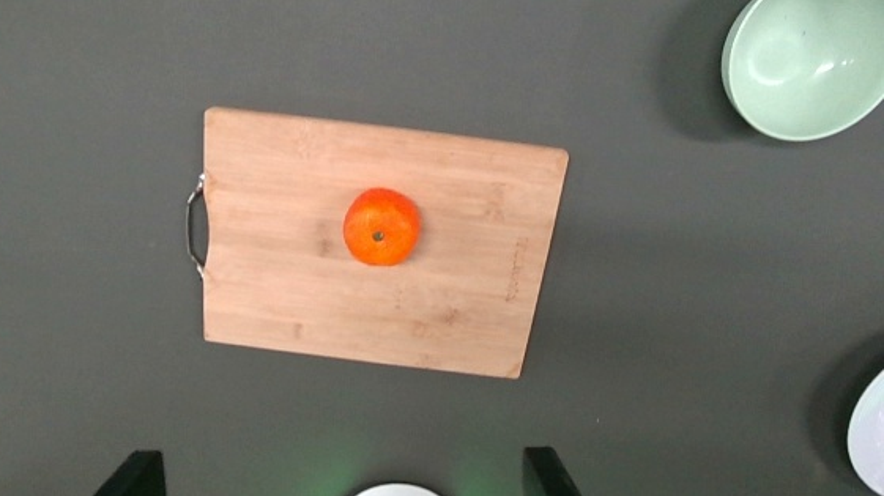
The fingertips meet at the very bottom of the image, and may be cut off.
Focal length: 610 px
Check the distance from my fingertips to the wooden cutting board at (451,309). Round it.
Around 45 centimeters to the wooden cutting board at (451,309).
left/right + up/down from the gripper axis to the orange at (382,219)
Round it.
Aligning the claw with the orange at (382,219) in gripper coordinates takes 1 centimeter to the right and 6 centimeters up.
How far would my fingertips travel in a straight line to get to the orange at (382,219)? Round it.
Roughly 37 centimeters.
